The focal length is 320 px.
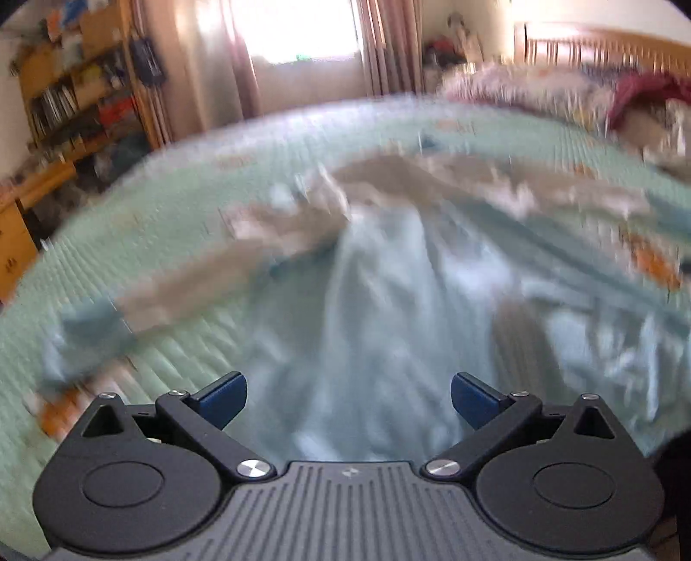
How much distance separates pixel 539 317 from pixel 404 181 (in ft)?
0.83

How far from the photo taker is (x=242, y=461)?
2.51 inches

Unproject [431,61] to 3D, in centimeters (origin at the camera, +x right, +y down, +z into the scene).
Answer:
(61.7, -179.5, 190.7)

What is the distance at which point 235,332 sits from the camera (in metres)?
0.24

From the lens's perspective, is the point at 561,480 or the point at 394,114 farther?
the point at 394,114

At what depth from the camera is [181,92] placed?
1703mm

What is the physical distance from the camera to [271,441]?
0.17 metres

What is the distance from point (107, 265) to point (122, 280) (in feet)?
0.31

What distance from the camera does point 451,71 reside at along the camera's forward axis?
1.86 metres

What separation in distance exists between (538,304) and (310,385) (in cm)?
16.9

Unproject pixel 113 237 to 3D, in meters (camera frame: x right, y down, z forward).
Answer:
(-0.446, -0.115, 0.483)

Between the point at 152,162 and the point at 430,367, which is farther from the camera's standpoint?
the point at 152,162

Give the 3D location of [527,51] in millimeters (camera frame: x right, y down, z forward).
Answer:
(1078, -1506, 1306)

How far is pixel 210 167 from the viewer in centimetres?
74.7

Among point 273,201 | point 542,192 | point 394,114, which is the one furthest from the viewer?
point 394,114

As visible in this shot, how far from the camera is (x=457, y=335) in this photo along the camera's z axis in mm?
202

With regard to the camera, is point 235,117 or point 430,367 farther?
point 235,117

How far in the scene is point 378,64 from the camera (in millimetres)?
2007

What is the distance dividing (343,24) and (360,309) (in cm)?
289.7

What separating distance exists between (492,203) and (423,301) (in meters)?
0.17

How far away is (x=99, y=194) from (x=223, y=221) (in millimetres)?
2071

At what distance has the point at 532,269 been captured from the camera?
24.0 cm

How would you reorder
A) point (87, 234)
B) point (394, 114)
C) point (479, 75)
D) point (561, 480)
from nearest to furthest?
point (561, 480)
point (87, 234)
point (394, 114)
point (479, 75)
